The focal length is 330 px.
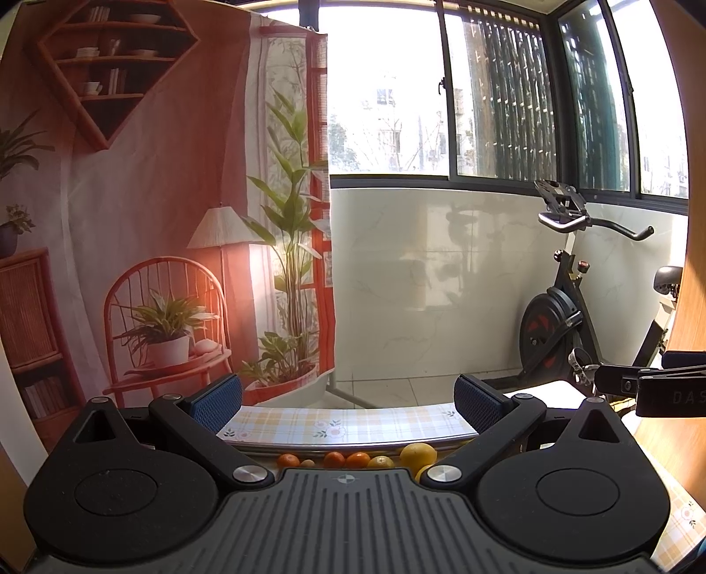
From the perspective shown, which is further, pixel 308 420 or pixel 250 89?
pixel 250 89

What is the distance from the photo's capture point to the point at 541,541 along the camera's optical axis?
0.120ft

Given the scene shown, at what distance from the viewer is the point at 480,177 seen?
157.7cm

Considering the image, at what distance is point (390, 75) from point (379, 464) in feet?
5.68

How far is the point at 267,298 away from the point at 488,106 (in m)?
1.59

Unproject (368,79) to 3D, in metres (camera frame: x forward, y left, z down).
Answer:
(1.437, -0.112, -1.133)

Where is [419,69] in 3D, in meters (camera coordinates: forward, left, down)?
(1.422, -0.388, -1.218)

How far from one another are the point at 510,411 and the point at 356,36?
192.5cm

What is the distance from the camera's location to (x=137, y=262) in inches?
31.43

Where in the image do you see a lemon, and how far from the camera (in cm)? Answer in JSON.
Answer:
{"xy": [418, 457], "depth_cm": 47.8}

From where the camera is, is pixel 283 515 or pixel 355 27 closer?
pixel 283 515

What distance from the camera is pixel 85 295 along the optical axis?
2.273 feet

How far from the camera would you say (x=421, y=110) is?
1.49m

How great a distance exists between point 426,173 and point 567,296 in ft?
3.06

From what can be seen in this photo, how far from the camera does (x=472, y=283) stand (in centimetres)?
161.8

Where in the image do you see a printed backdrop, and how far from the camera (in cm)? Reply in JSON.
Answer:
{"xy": [154, 198], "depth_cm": 79.9}

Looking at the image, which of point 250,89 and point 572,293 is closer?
point 250,89

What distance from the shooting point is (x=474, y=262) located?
5.210 feet

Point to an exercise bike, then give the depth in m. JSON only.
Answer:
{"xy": [561, 318], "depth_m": 1.207}

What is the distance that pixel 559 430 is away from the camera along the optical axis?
0.251ft
